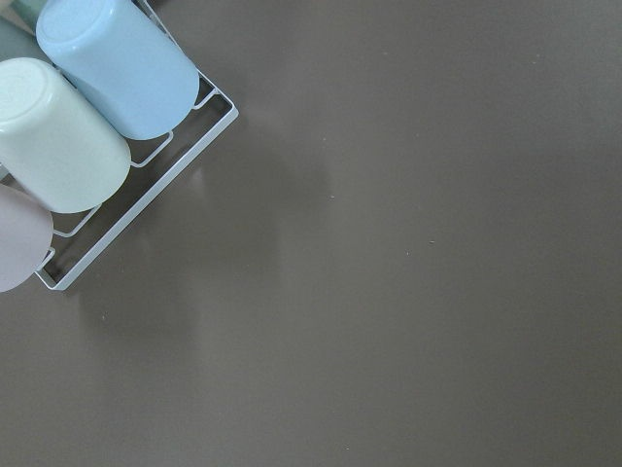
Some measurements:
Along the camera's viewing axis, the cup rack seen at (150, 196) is 402mm out.
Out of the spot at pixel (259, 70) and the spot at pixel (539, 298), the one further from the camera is the spot at pixel (259, 70).
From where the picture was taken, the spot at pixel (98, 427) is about 375mm away.
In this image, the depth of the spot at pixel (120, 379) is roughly 380mm.
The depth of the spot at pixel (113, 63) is 269mm.
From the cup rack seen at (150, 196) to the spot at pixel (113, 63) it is 152mm.
